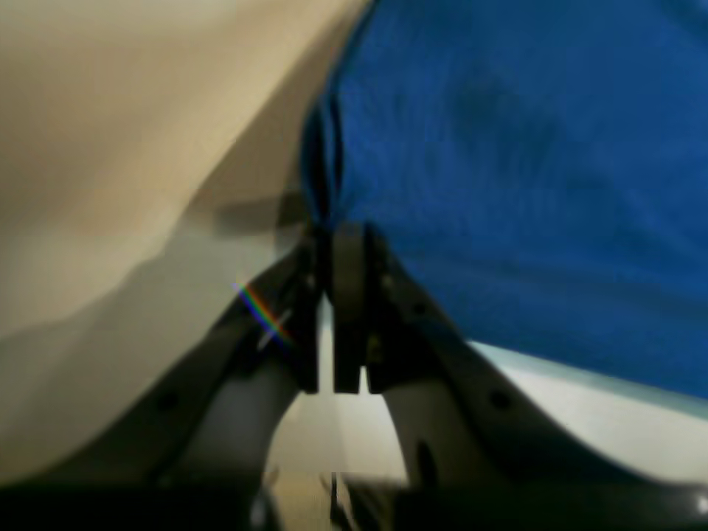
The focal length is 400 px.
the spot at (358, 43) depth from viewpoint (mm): 158
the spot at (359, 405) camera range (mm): 166
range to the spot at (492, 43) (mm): 172
